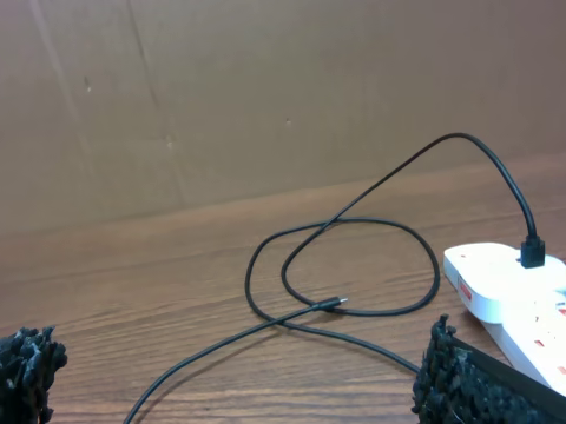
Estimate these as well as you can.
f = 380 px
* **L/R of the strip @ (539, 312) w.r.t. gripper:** Right
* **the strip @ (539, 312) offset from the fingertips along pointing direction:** 14.6 cm
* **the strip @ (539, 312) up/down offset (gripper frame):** 10.8 cm down
